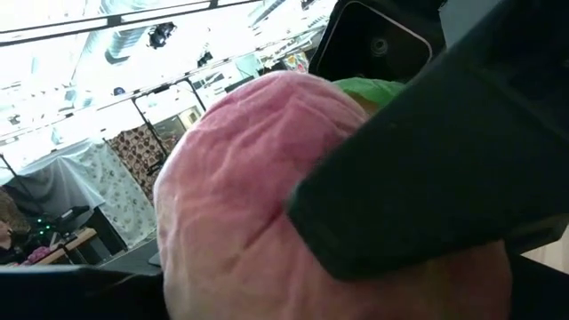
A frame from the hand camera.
Along the camera's viewing axis, the spot at pixel (491, 158) is 4.3 centimetres out.
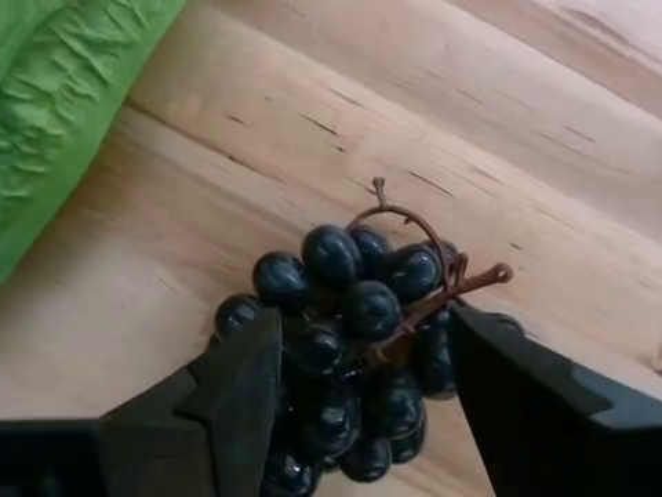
Along the camera's viewing axis, the spot at pixel (331, 423) is 12.3 centimetres out.
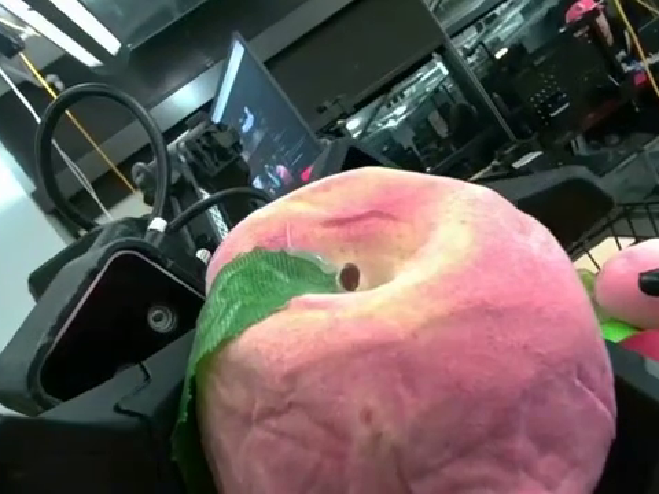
Along the camera's viewing axis, the spot at pixel (268, 398) is 6.1 centimetres out.
